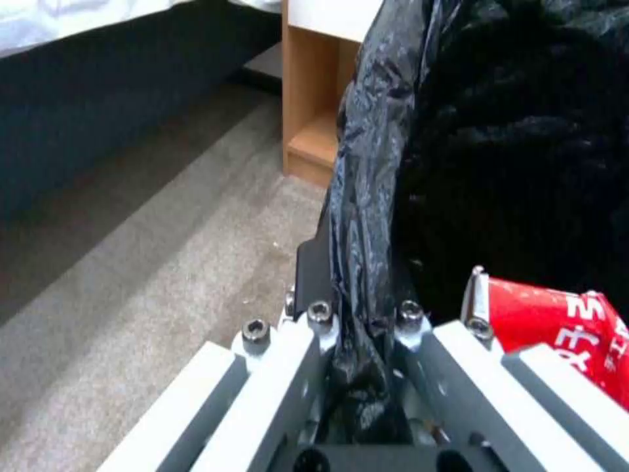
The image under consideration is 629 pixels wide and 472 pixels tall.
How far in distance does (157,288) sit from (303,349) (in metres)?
0.571

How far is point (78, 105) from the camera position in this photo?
0.419 metres

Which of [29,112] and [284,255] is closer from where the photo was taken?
[29,112]

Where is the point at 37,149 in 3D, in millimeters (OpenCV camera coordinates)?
(-343, -80, 392)

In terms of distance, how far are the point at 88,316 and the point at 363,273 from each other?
0.593m

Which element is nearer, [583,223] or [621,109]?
[621,109]

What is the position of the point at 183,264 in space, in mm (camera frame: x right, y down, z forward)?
(-251, 41, 614)

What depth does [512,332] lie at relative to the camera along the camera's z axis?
0.123m

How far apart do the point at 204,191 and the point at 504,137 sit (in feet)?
2.246

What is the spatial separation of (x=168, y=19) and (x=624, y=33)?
21.63 inches

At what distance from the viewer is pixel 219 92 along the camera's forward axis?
1093 mm

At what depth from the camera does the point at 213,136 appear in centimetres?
90.7

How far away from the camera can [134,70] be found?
1.564ft

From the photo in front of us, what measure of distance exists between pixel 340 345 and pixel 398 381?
18 millimetres

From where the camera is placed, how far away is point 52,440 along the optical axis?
41.5 cm

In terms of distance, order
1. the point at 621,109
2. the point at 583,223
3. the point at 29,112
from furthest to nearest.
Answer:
the point at 29,112
the point at 583,223
the point at 621,109

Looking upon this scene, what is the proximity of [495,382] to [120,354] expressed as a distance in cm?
55.7

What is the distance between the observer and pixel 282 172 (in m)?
0.823

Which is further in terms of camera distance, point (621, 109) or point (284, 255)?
point (284, 255)

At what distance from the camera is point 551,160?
180 mm

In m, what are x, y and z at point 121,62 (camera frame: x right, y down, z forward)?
(-0.276, -0.187, 0.454)

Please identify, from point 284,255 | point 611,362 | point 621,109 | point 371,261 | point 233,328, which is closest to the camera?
point 371,261

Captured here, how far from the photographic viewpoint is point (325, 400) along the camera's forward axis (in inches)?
3.54
